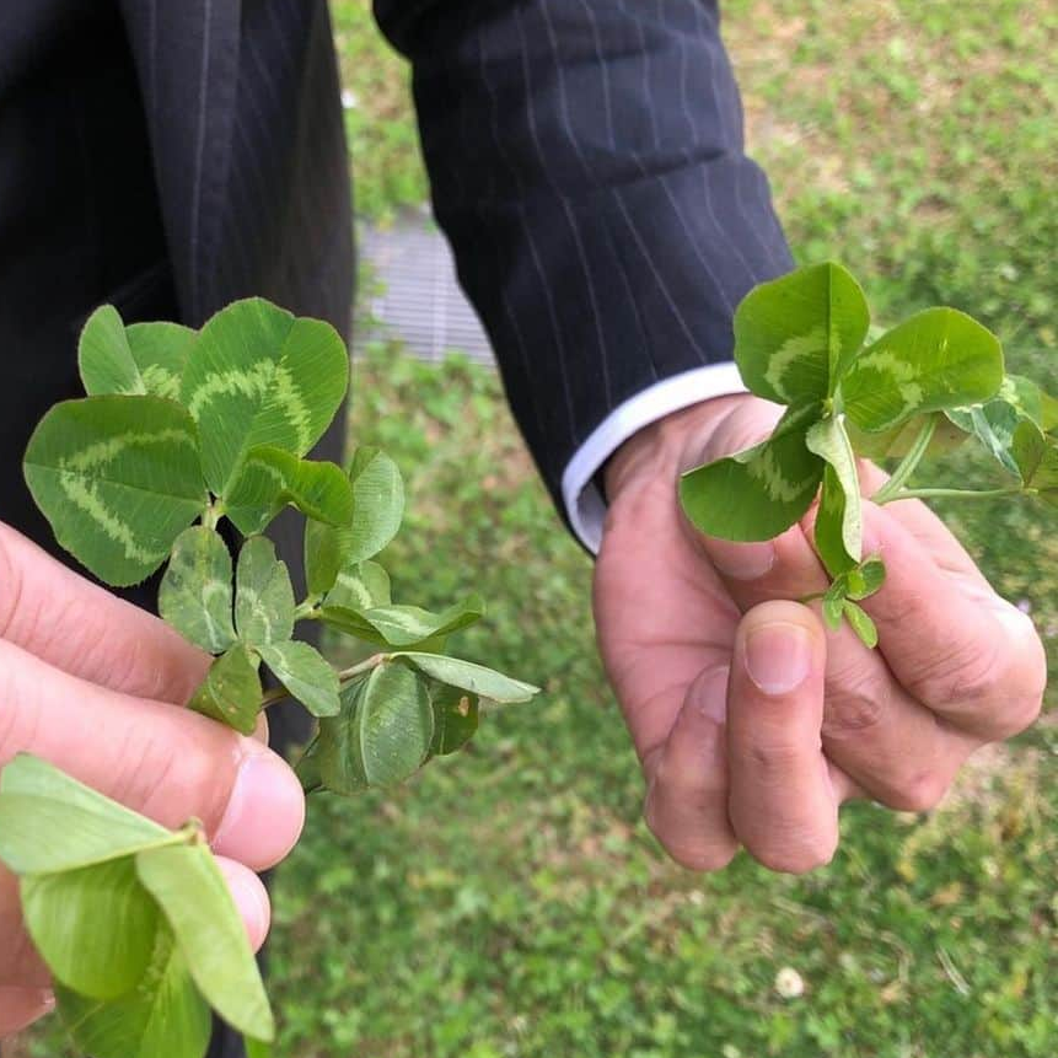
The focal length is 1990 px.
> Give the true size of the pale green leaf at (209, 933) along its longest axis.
3.4 centimetres
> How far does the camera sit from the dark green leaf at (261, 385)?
38.0 centimetres
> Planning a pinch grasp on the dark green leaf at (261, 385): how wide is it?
3.0 centimetres
